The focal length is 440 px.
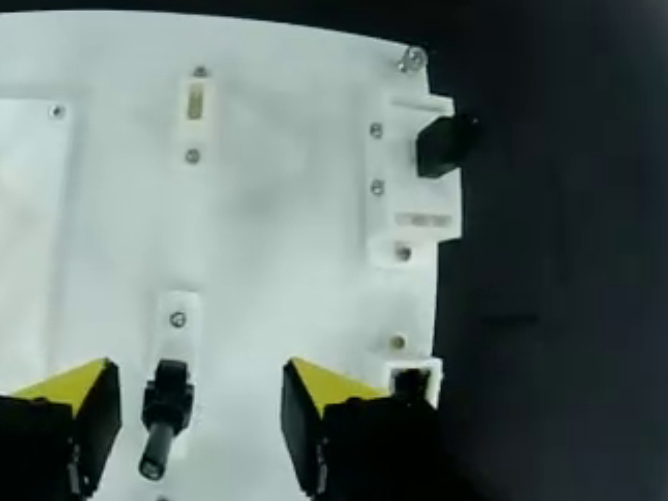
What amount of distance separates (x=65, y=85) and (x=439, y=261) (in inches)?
6.29

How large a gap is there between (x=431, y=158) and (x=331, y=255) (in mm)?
48

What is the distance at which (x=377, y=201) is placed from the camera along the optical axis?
0.147 m

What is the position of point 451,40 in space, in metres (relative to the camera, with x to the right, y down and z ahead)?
(0.062, -0.096, 0.188)

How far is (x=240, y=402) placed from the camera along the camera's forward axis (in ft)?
0.461

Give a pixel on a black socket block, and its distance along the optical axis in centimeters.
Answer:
[443,143], 12.7 centimeters

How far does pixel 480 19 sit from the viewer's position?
0.196 meters

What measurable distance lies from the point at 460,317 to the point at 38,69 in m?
0.194

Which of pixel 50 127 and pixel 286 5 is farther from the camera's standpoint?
pixel 286 5

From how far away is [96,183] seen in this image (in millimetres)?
132

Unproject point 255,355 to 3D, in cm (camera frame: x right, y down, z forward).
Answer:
(-2.5, 3.5, 14.3)

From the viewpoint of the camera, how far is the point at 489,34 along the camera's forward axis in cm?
19.6

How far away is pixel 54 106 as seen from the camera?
12.4 cm

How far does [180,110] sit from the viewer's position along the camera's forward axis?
0.129 meters

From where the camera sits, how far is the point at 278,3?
163 mm

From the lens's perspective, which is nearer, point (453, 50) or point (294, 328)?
point (294, 328)

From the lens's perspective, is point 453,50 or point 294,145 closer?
point 294,145

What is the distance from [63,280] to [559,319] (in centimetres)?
21.3

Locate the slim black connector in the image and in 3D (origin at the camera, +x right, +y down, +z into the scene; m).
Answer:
(166, 408), at (-0.038, 0.040, 0.096)
